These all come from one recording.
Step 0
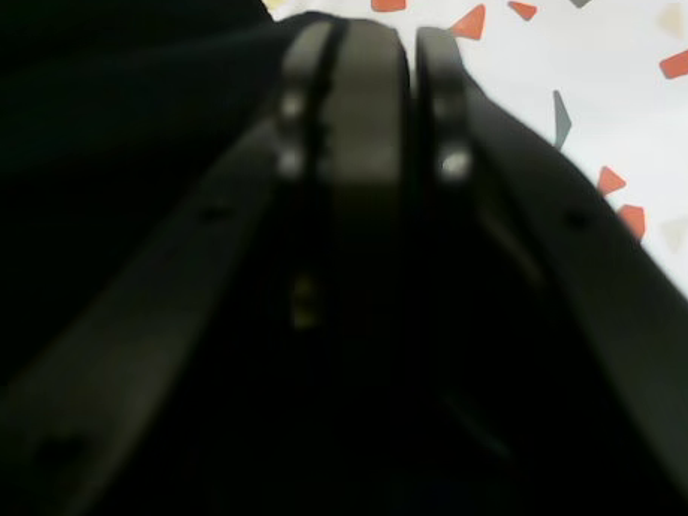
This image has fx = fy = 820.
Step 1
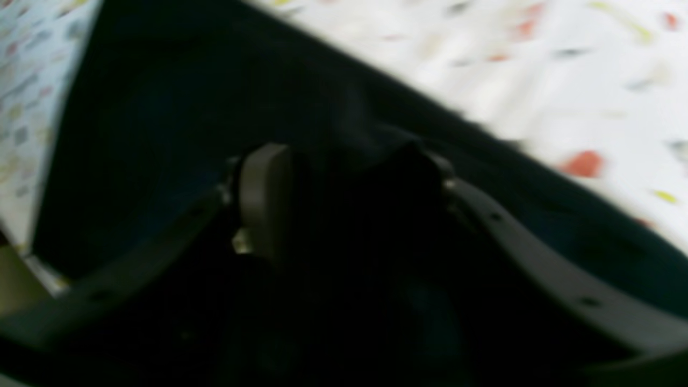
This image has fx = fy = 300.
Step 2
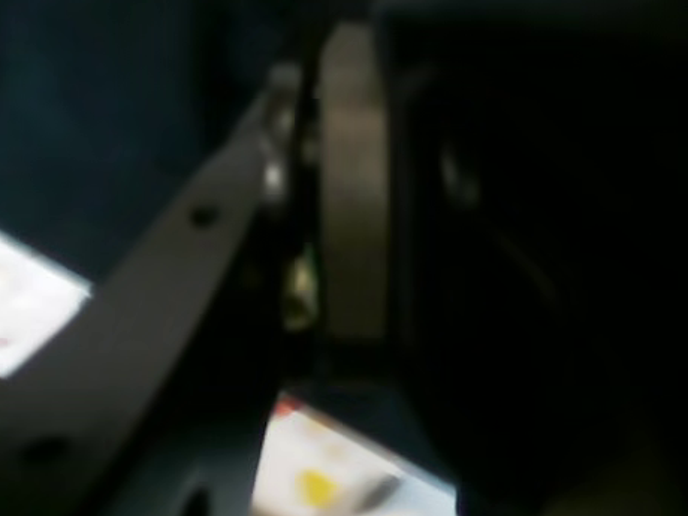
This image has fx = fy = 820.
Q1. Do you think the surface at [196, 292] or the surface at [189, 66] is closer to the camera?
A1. surface at [196, 292]

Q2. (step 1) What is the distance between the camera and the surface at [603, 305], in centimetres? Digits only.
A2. 5.1

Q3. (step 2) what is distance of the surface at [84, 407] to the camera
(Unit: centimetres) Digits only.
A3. 6.3

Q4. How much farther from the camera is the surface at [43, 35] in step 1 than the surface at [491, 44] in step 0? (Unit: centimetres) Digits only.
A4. 3.1

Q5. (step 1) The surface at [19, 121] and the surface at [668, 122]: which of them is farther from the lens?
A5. surface at [19, 121]

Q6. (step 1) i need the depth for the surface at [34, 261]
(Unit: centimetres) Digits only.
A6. 21.1

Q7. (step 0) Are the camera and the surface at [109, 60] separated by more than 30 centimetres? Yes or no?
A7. no

